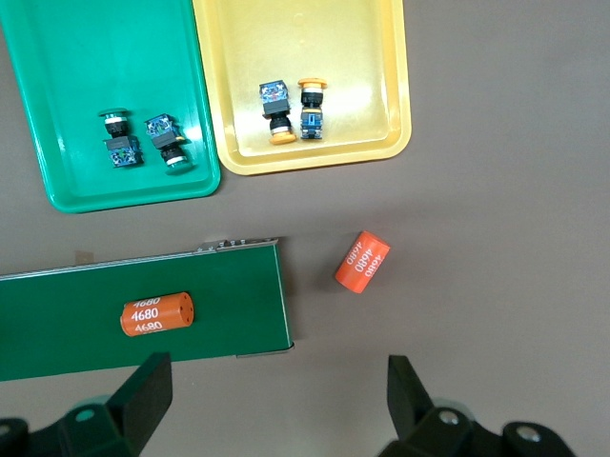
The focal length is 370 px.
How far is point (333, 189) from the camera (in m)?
0.539
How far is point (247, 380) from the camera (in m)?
0.599
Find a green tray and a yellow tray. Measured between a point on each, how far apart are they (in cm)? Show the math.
Green tray: pixel (88, 57), depth: about 50.9 cm
Yellow tray: pixel (254, 42), depth: about 50.1 cm
Gap in the image plane: about 23.5 cm
Depth gap = 50.9 - 50.1 = 0.8 cm
Straight-line distance = sqrt(gap in the image plane^2 + depth gap^2) = sqrt(23.5^2 + 0.8^2) = 23.5 cm
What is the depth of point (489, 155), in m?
0.524
